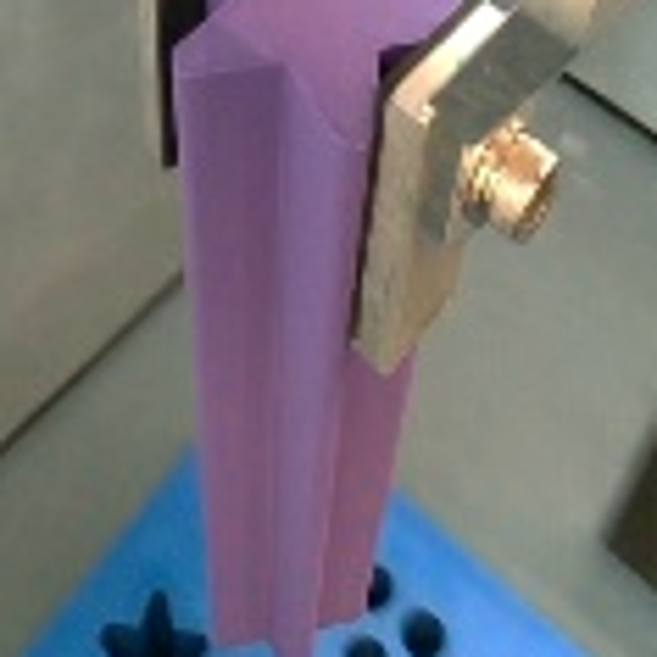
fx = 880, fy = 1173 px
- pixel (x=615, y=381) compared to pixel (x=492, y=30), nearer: pixel (x=492, y=30)
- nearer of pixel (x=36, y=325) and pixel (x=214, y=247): pixel (x=214, y=247)
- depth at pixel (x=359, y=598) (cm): 23
